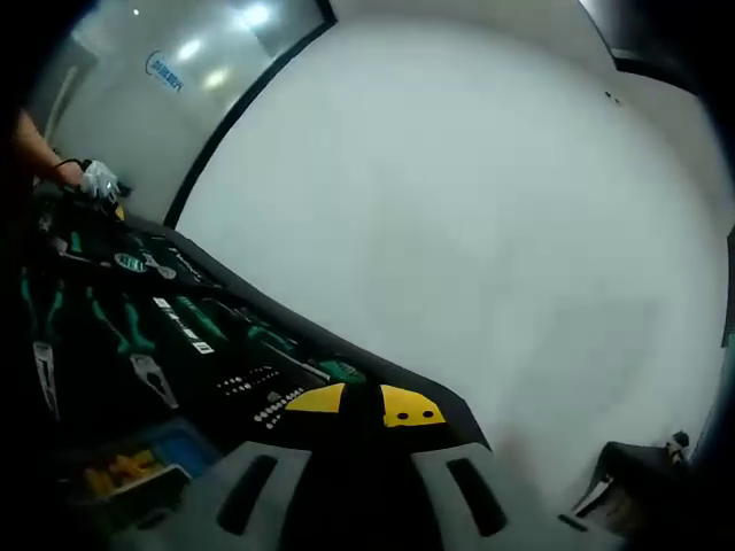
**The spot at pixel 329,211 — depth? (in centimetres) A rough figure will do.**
66 centimetres

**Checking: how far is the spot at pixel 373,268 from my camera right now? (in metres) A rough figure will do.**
0.61 metres

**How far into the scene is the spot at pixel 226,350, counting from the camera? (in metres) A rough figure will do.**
0.19 metres

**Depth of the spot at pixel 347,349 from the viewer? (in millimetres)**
454 millimetres

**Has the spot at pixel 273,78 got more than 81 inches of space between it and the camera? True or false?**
false

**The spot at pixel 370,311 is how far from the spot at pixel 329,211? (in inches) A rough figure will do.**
12 inches

